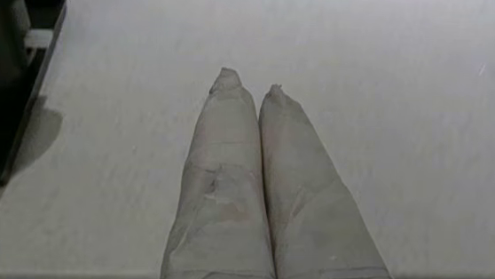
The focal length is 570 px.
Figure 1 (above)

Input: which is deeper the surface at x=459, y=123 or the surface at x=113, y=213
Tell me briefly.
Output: The surface at x=459, y=123, by depth.
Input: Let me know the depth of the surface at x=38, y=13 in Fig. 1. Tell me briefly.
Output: 52.6 cm.
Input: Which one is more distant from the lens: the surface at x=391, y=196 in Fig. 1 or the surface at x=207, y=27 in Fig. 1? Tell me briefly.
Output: The surface at x=207, y=27 in Fig. 1 is further.
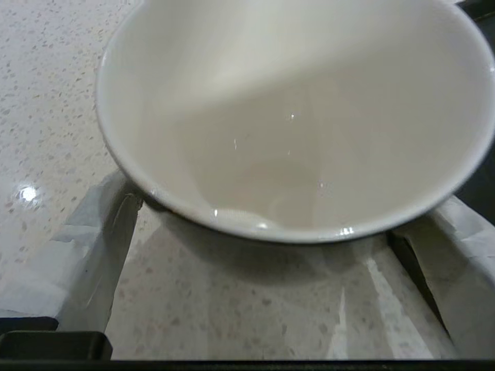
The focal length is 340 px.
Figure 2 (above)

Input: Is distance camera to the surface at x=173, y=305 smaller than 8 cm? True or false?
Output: False
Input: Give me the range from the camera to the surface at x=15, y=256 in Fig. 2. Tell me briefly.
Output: Roughly 17.0 cm from the viewpoint.
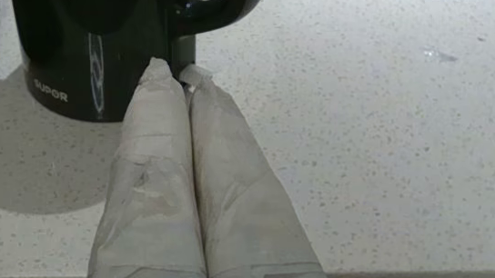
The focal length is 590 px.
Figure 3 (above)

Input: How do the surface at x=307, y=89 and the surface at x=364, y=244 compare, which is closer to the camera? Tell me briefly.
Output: Should be the surface at x=364, y=244.
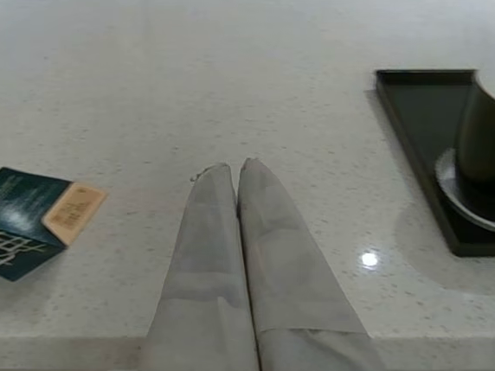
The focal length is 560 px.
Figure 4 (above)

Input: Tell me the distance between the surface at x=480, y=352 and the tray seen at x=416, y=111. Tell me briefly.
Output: 25.1 cm
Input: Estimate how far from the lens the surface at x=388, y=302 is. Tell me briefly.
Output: It's roughly 37.3 cm from the lens.
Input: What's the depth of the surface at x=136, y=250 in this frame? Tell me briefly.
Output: The surface at x=136, y=250 sits about 39.1 cm away.
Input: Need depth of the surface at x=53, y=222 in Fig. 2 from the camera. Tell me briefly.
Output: Approximately 17.9 cm.
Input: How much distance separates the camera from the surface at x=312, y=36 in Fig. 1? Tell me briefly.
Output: The camera is 52.6 cm from the surface at x=312, y=36 in Fig. 1.
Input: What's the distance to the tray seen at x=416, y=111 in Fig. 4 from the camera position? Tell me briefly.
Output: I'd say 54.7 cm.
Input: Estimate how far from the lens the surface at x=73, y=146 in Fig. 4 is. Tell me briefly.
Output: The camera is 48.2 cm from the surface at x=73, y=146 in Fig. 4.
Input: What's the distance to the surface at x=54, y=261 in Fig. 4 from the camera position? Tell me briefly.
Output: I'd estimate 37.7 cm.
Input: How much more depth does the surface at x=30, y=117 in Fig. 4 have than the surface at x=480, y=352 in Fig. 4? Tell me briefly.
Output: Just about 15.1 cm.
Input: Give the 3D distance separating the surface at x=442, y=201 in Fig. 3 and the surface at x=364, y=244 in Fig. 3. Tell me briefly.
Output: roughly 6.6 cm
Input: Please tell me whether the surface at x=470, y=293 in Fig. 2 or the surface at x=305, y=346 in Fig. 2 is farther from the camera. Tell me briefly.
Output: I'd go with the surface at x=305, y=346 in Fig. 2.
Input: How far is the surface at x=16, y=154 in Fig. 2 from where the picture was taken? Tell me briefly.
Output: About 20.4 cm.
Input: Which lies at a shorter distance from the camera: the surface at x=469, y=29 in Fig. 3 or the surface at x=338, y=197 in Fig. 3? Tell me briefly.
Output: It looks like the surface at x=338, y=197 in Fig. 3 is nearer.
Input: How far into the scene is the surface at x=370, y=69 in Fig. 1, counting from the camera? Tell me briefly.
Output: 49.3 cm or so.
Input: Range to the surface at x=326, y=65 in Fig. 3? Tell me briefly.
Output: Looks like 49.0 cm.
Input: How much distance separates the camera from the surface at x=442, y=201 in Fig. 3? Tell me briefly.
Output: 39.9 cm or so.
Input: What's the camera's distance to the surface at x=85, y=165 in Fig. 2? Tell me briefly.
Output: Somewhere near 19.7 cm.
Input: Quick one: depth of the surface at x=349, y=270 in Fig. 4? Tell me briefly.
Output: The depth is 39.2 cm.
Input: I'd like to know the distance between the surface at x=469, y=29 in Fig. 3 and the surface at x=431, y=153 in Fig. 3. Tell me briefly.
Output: Somewhere around 16.5 cm.
